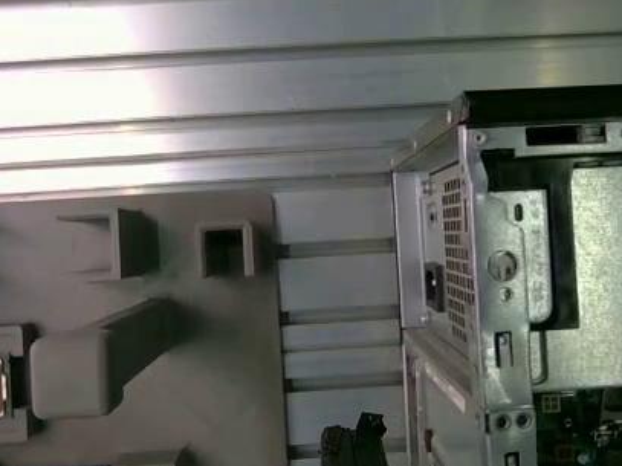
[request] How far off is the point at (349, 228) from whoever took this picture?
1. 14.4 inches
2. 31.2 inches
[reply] 1
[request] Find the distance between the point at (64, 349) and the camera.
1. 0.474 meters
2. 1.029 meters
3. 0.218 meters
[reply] 3
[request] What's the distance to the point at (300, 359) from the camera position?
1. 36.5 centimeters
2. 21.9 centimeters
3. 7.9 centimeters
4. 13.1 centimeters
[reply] 1
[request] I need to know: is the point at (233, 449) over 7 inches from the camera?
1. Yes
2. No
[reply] 1
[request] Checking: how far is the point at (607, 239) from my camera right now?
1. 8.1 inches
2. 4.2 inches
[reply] 1
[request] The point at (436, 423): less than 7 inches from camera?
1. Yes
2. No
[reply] 2
